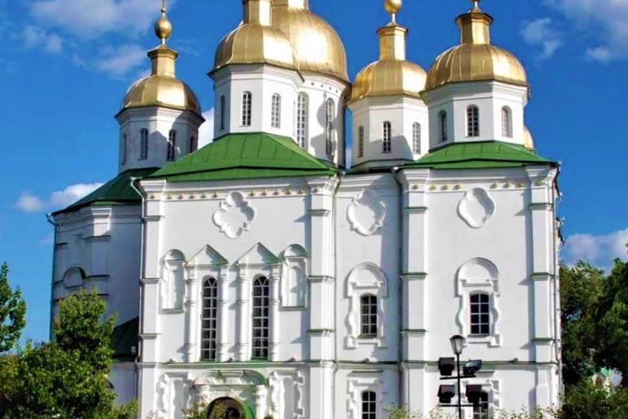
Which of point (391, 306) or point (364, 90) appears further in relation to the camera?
point (364, 90)

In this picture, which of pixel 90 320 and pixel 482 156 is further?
pixel 482 156

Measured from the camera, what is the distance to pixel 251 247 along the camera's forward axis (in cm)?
3437

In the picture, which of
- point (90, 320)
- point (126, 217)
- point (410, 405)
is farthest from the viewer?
point (126, 217)

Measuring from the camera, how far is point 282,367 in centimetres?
3334

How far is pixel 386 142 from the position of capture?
41.2m

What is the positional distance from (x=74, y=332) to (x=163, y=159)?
19.5m

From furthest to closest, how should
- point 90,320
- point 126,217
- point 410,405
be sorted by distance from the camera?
point 126,217
point 410,405
point 90,320

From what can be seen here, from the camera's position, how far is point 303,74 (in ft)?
134

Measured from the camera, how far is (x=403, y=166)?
112 feet

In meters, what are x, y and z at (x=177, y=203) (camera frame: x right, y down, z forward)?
(-4.40, -0.20, 35.38)

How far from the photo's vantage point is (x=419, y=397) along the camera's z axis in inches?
1271

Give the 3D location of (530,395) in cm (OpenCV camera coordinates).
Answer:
(642, 550, 3209)

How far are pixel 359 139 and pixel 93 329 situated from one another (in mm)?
20299

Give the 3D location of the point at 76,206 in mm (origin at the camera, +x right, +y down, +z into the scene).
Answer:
(-8711, -119, 40356)

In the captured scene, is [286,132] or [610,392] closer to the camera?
[610,392]

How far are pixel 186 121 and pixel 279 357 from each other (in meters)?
12.8

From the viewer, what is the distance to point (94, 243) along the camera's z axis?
3894cm

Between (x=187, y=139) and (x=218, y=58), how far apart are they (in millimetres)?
5343

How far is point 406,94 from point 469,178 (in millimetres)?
8351

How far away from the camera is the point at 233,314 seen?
34.2m

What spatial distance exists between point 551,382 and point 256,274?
9613 mm

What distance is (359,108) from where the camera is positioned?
41.9 m
